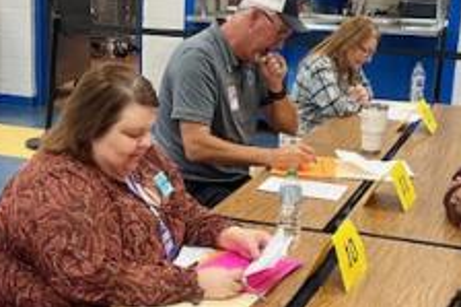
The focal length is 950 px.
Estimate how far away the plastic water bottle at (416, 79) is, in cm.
591.8
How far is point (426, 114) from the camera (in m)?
4.395
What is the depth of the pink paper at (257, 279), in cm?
241.4
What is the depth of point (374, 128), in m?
3.848
